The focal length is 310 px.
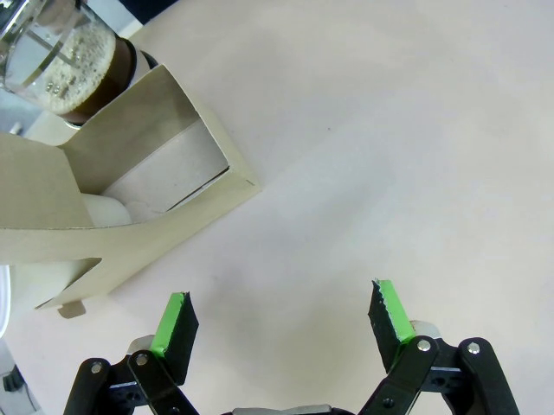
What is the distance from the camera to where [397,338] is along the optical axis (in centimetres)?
9.9

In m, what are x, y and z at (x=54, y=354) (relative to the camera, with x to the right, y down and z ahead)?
(-0.248, 0.159, 0.263)

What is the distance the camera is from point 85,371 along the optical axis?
8.0cm

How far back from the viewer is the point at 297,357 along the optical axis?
0.23 meters

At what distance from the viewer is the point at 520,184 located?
216mm

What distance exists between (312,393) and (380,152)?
0.20 meters

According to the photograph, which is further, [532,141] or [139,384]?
[532,141]

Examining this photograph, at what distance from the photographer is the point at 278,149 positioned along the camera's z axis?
0.25 metres

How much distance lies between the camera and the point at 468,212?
221 mm

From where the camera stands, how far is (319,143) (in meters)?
0.24

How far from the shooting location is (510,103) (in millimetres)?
221

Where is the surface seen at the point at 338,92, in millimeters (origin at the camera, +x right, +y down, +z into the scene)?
(51, -98, 243)

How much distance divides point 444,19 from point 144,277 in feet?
1.23

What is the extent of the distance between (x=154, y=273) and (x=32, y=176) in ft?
0.48

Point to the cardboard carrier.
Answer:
(131, 217)

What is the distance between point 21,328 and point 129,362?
337mm

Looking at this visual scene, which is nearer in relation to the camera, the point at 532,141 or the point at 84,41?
the point at 84,41

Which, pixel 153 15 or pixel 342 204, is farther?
pixel 153 15
